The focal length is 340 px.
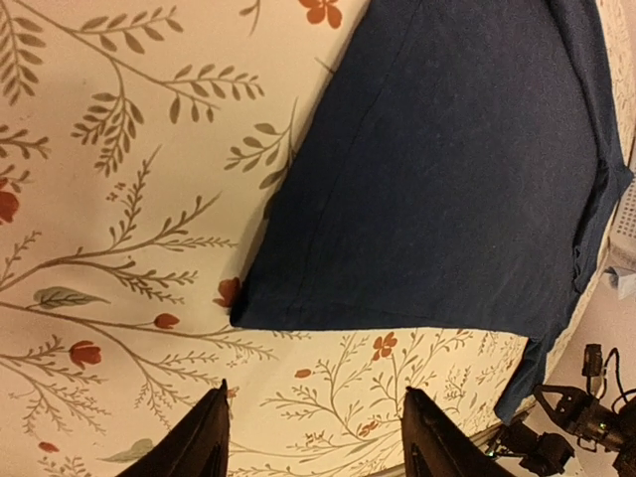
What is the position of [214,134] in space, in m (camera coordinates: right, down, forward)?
(-0.030, -0.029, 0.095)

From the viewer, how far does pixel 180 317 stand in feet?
0.354

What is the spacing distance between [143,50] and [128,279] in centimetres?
6.8

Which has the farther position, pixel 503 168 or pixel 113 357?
pixel 503 168

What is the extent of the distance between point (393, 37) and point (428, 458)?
5.40 inches

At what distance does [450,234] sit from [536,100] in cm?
11.8

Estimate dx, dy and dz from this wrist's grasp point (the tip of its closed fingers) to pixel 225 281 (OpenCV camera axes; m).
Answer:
(-0.031, -0.035, 0.019)

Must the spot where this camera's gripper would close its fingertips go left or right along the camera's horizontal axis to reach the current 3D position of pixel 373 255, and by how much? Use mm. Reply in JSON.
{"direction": "right", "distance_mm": 24}

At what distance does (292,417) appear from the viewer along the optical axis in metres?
0.157

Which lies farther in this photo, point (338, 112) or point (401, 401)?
point (401, 401)

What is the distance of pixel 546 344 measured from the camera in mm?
392

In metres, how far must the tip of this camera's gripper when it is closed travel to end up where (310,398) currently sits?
0.073

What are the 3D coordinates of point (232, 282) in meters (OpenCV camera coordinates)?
(-0.029, 0.017, 0.114)

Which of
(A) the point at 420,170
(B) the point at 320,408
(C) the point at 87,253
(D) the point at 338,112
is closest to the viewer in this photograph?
(C) the point at 87,253

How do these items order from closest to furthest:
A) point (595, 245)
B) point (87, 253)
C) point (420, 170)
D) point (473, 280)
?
point (87, 253)
point (420, 170)
point (473, 280)
point (595, 245)

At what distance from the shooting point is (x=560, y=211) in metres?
0.266

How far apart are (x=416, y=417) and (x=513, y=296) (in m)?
0.230

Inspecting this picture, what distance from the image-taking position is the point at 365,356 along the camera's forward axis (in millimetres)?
169

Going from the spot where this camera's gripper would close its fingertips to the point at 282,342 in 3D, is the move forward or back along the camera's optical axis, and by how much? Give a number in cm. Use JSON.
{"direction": "forward", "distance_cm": 4.2}

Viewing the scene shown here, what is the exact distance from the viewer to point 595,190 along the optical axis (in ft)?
1.043

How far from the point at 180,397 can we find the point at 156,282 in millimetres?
53

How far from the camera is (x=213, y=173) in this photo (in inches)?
3.88

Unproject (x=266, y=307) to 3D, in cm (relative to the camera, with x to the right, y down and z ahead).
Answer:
(-1.7, 2.6, 11.9)

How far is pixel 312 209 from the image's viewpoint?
4.65 inches

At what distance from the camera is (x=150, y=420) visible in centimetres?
11.4

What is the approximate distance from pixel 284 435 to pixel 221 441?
0.092 m
